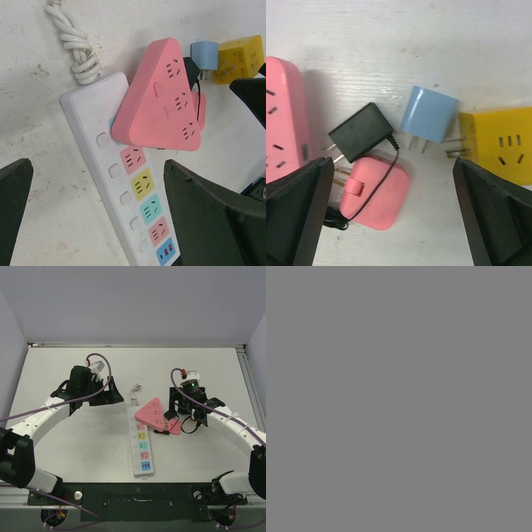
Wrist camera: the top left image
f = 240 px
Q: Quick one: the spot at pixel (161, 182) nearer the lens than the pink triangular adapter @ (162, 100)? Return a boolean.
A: False
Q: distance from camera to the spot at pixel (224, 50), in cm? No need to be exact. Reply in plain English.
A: Relative to the camera, the spot at pixel (224, 50) sits at a depth of 40 cm.
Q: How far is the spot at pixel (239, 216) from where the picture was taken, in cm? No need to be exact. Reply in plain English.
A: The camera sees the spot at pixel (239, 216) at a depth of 7 cm.
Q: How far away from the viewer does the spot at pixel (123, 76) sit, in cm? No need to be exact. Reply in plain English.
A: The spot at pixel (123, 76) lies at roughly 28 cm from the camera.
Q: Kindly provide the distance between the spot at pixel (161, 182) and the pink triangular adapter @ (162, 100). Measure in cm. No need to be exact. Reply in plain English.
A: The straight-line distance between the spot at pixel (161, 182) and the pink triangular adapter @ (162, 100) is 15 cm.
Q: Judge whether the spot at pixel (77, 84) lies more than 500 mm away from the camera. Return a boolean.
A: False
